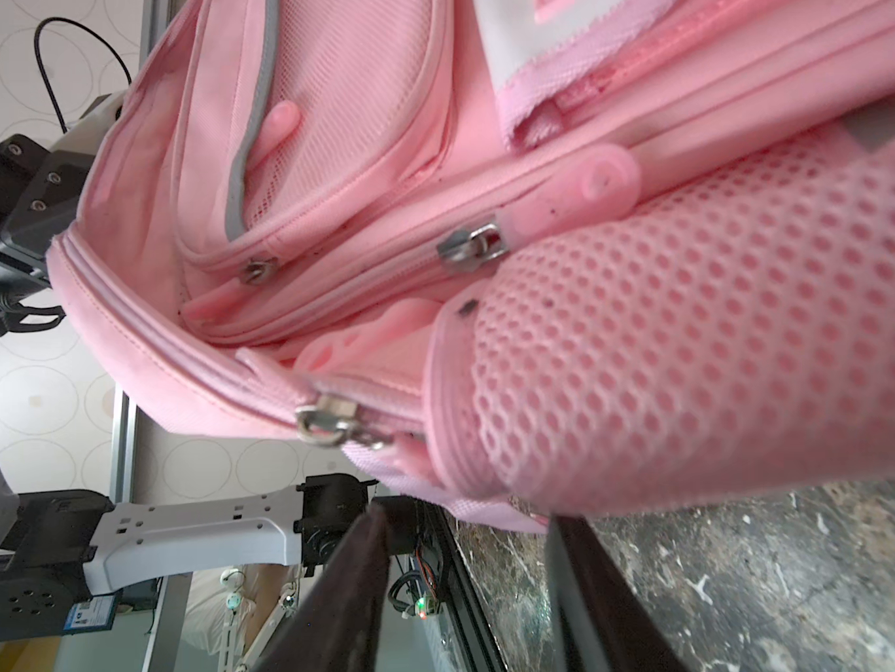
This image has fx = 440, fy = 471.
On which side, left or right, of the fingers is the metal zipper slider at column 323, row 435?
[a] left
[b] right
[a] left
